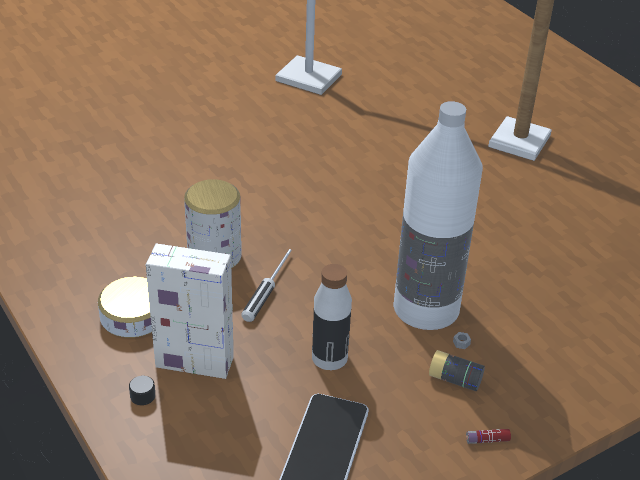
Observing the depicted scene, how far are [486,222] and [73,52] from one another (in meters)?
0.82

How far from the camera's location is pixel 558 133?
1.73m

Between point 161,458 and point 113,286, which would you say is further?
point 113,286

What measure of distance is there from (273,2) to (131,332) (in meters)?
0.94

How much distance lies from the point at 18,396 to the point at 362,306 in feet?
3.36

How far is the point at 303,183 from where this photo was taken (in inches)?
63.21

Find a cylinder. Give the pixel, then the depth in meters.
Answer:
(142, 390), 1.246 meters

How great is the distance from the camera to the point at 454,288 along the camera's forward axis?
1336 millimetres

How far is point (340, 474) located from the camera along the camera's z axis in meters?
1.18

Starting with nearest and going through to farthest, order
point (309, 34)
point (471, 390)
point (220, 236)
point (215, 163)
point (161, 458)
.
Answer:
1. point (161, 458)
2. point (471, 390)
3. point (220, 236)
4. point (215, 163)
5. point (309, 34)

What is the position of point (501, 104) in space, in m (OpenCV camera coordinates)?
(0.308, -0.230, 1.795)

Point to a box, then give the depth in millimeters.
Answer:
[191,310], 1229 millimeters

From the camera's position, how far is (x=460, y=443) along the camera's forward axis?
4.032 ft

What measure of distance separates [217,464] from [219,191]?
0.38 m

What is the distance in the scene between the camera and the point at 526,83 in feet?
5.35

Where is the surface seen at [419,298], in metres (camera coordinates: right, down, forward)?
(0.126, 0.074, 1.341)

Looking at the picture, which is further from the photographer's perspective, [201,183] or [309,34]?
[309,34]

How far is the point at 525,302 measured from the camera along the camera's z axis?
1418mm

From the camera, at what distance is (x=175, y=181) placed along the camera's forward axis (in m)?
1.60
